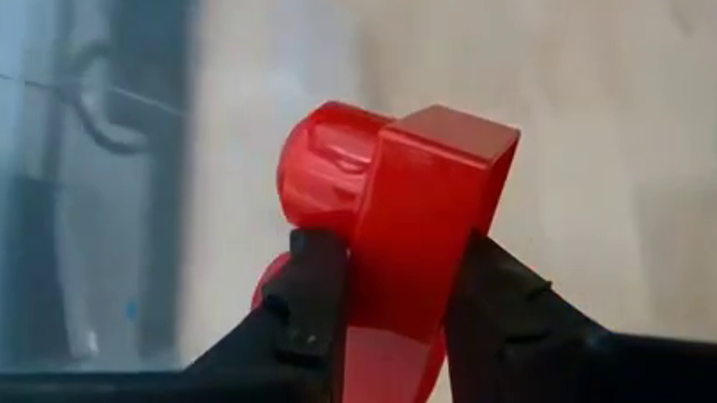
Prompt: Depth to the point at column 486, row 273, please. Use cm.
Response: 8.7 cm.

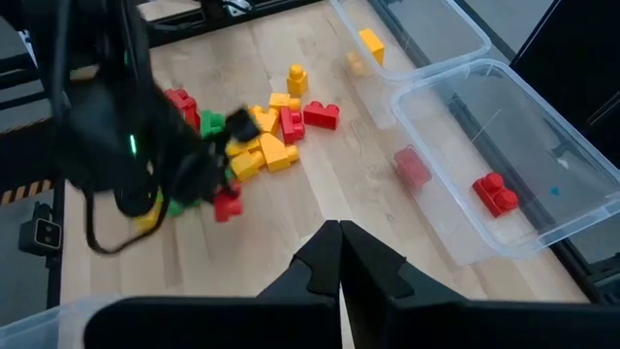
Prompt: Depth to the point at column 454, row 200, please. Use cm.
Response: 35.1 cm.

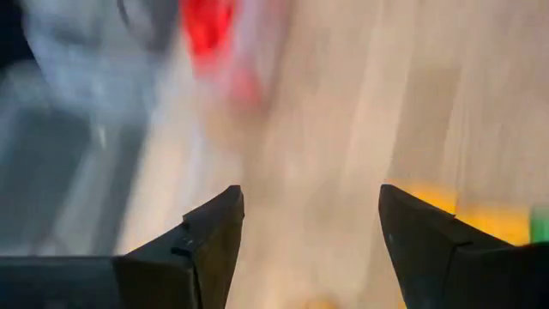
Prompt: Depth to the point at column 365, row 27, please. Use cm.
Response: 32.3 cm.

